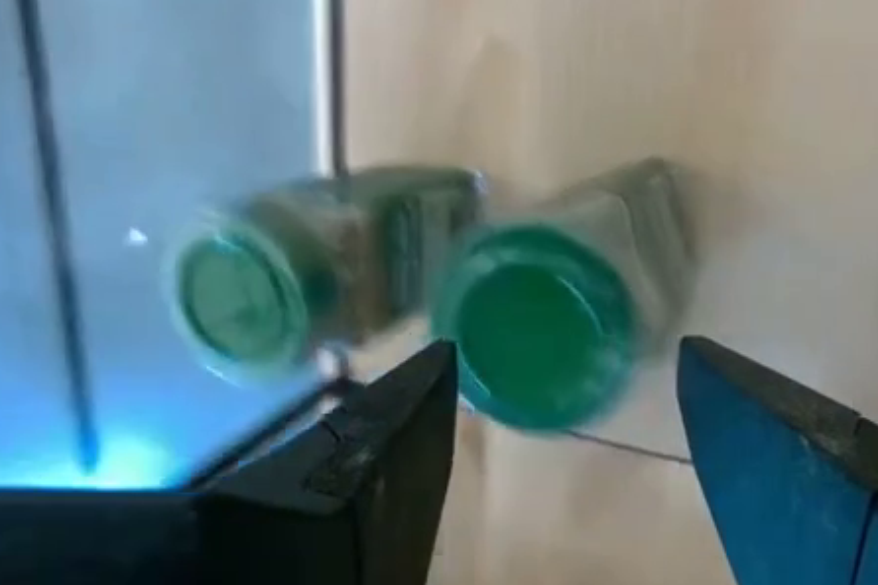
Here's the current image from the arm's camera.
Would the green-lidded jar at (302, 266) have to move rightward in the picture to reach its centre? Yes.
To slide the green lid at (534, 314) toward the green-lidded jar, which way should I push it, left or right, from the camera's view? Left.
